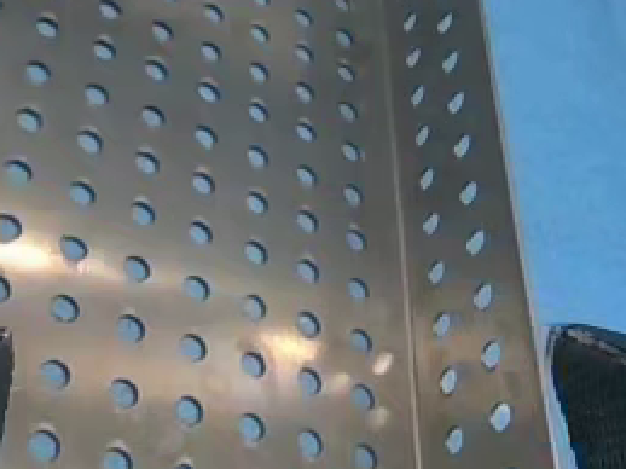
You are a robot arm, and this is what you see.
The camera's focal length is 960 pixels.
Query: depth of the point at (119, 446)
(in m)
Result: 0.190 m
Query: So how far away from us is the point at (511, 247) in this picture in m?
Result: 0.233 m
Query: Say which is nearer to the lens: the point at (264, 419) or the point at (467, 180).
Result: The point at (264, 419)
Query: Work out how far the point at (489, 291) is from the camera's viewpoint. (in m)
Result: 0.236 m
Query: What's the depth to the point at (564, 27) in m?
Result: 0.374 m
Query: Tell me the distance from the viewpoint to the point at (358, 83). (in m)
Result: 0.289 m
